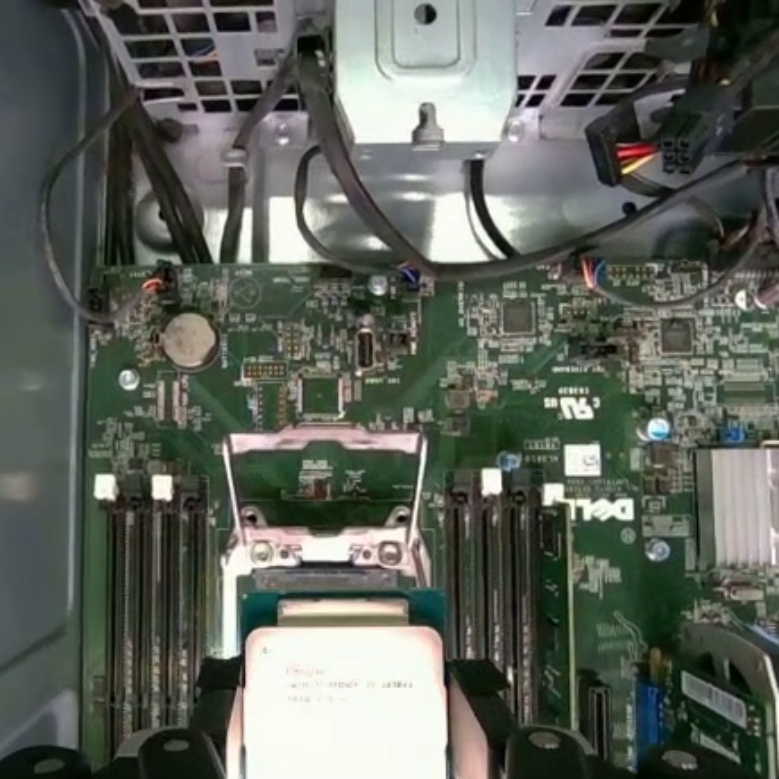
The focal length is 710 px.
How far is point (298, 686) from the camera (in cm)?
14.7
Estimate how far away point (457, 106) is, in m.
0.188
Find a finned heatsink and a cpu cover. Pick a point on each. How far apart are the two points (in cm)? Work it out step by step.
Finned heatsink: pixel (767, 507), depth ≈ 24.5 cm
Cpu cover: pixel (328, 547), depth ≈ 25.4 cm
Difference in the image plane ≈ 15.4 cm
Depth difference = 25.4 − 24.5 = 0.9 cm
Distance = √(difference in the image plane² + depth difference²) = √(15.4² + 0.9²) = 15.4 cm
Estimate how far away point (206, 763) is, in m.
0.099
